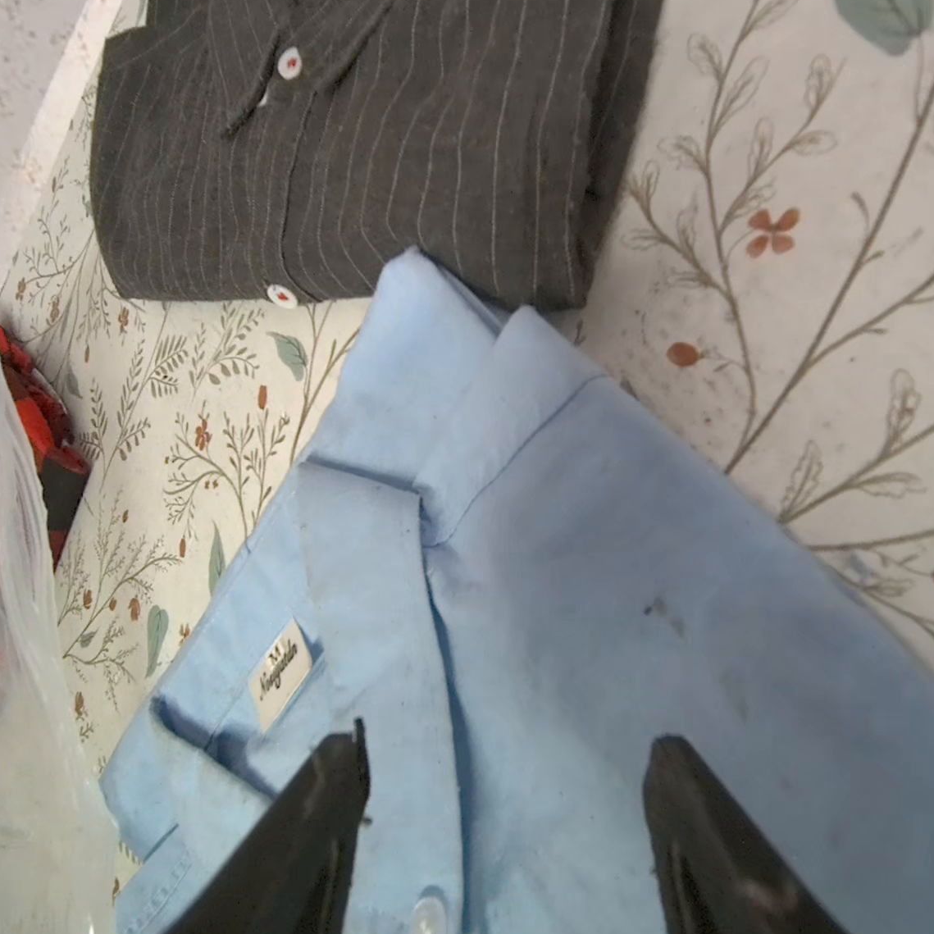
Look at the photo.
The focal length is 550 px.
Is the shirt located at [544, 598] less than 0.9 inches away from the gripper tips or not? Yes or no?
no
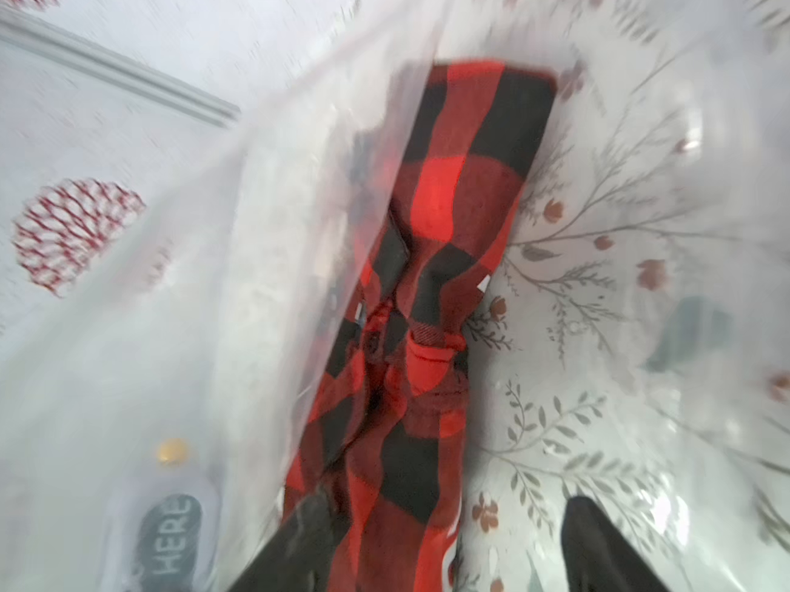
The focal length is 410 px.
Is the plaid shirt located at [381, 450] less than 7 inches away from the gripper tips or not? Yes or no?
yes
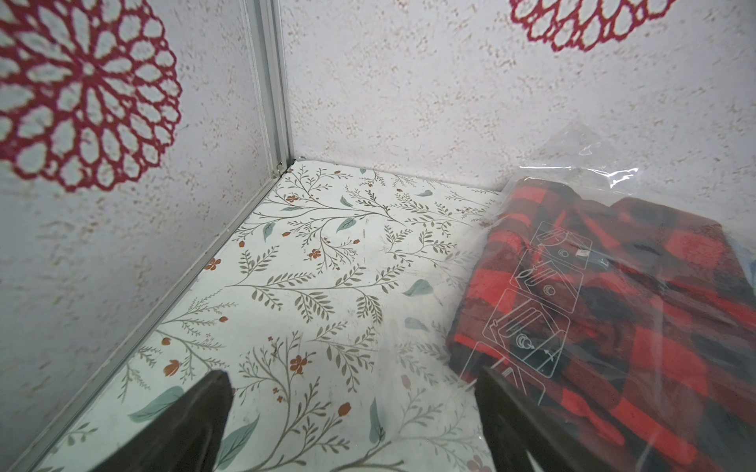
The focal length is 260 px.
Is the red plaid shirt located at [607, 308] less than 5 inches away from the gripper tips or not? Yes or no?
no
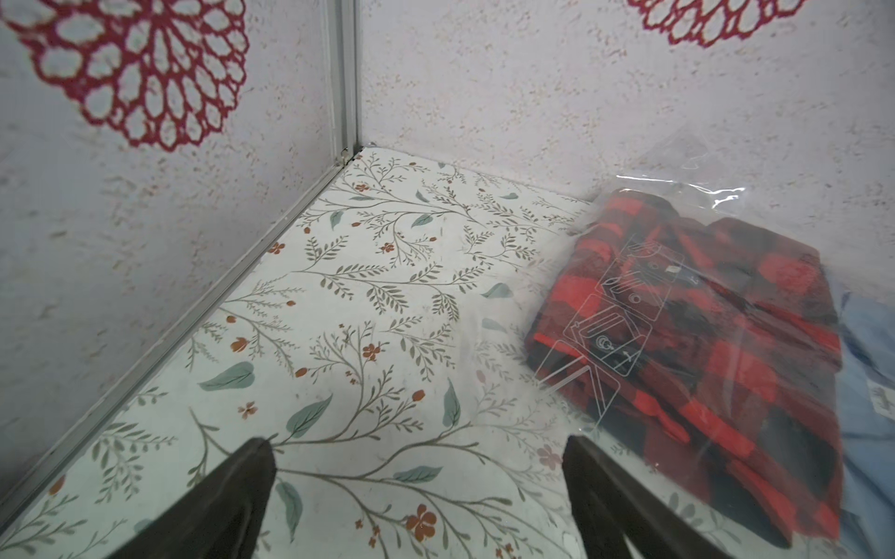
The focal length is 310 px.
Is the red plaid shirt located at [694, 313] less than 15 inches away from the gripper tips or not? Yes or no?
yes
